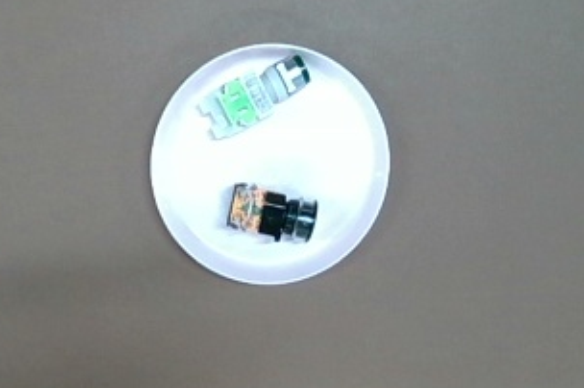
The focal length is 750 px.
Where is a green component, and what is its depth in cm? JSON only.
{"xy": [239, 108], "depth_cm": 55.4}
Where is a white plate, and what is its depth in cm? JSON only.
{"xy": [321, 150], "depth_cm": 58.6}
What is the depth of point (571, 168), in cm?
58.8
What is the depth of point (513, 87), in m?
0.575
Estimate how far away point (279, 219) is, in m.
0.580
